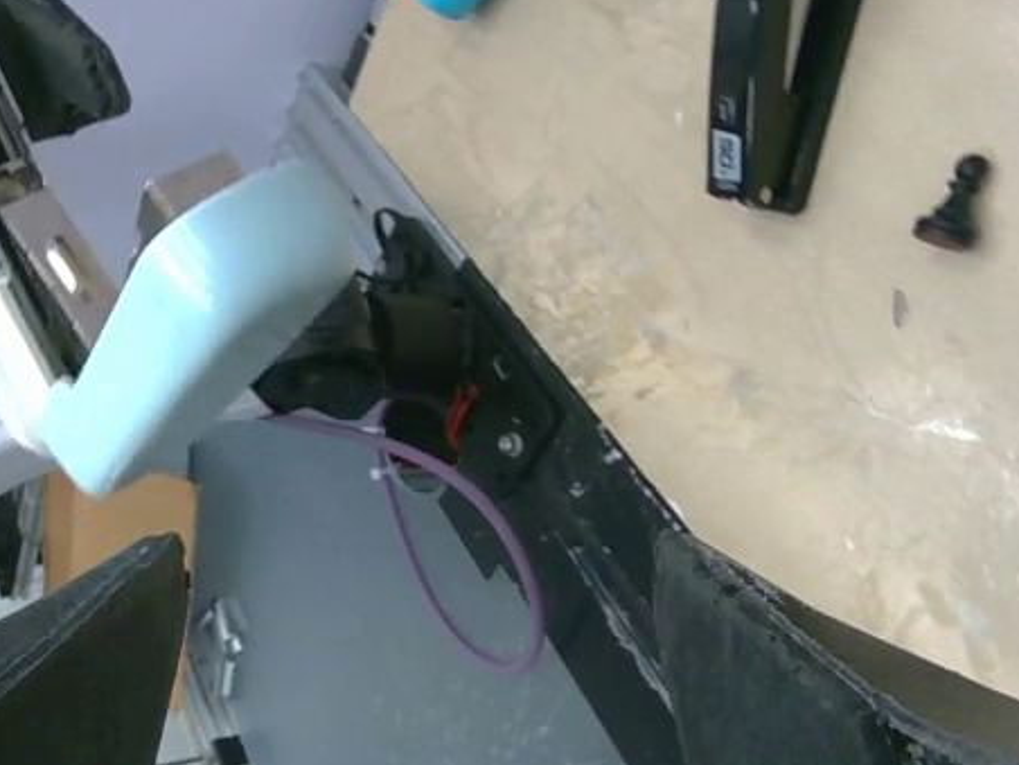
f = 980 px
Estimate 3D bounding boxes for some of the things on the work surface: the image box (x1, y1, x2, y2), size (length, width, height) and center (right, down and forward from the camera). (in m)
black chess pawn: [913, 153, 992, 250], [0.032, 0.015, 0.019], [0.160, -0.063, 0.367] m

